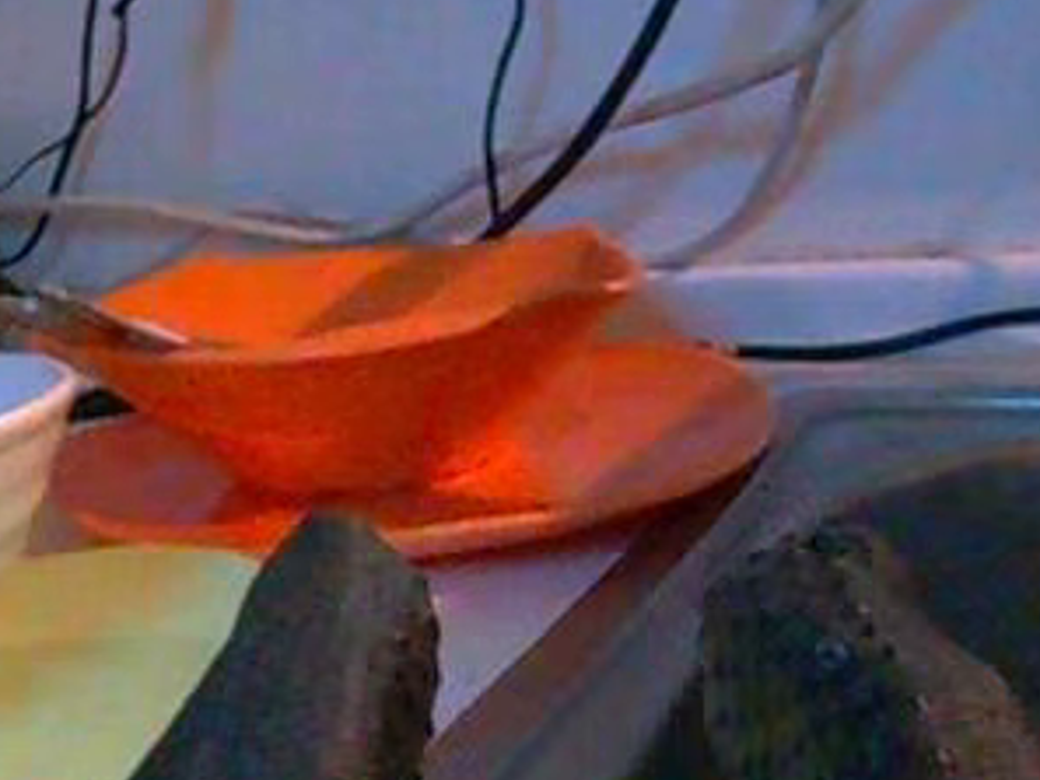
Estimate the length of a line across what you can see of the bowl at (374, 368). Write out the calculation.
Real size: about 13.3 cm
Edges: (113, 389), (566, 354)
Size in pixels = sqrt((566 - 113)^2 + (389 - 354)^2) = 454 px
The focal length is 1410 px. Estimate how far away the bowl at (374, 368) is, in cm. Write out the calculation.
Depth = focal length * real size / size in pixels = 1410 * 13.3 / 454 = 41.3 cm
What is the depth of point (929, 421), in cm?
46.5
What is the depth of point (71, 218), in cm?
69.5
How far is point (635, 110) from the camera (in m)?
0.540
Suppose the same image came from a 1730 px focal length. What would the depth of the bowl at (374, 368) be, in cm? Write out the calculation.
Depth = focal length * real size / size in pixels = 1730 * 13.3 / 454 = 50.7 cm
